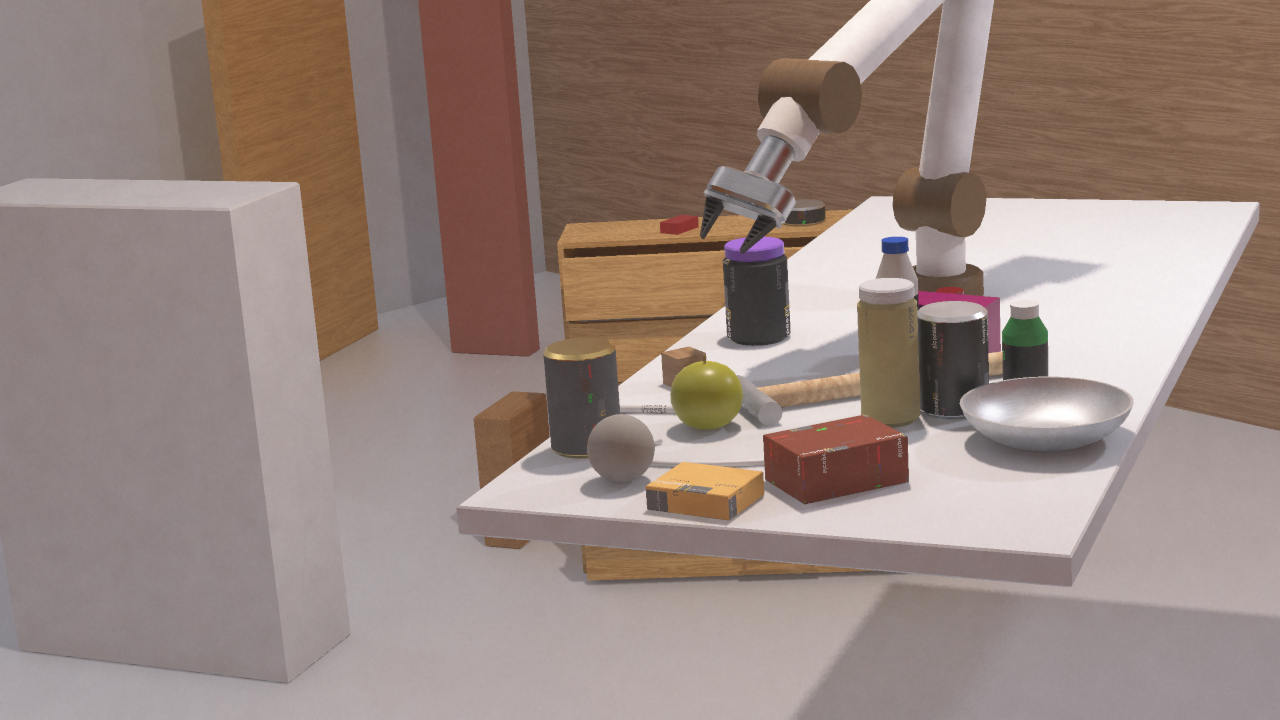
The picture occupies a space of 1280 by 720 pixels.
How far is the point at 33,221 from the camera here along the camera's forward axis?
3.506m

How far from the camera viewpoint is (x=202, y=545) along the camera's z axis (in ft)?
11.692

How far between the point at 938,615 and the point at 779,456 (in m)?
1.802

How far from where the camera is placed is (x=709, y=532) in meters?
1.891

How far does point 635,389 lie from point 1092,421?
0.524m

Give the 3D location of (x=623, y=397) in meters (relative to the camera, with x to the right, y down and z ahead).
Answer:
(-0.018, 0.042, 2.297)

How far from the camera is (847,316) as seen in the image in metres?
2.566

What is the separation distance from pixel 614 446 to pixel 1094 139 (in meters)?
2.993

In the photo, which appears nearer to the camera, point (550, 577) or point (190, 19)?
point (550, 577)

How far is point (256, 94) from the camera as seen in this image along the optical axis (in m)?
5.252

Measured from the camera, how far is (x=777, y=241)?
96.96 inches

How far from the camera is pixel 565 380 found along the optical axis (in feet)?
6.817

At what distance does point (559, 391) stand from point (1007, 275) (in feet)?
2.806

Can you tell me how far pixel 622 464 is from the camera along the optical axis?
6.526 ft

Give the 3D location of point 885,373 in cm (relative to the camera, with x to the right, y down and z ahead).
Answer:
(25.2, 1.4, 211.0)

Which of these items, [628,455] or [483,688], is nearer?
[628,455]

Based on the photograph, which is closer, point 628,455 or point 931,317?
point 628,455

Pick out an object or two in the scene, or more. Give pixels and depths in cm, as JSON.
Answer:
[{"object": "ball", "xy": [620, 448], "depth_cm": 198.6}, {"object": "box", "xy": [705, 490], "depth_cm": 191.2}]
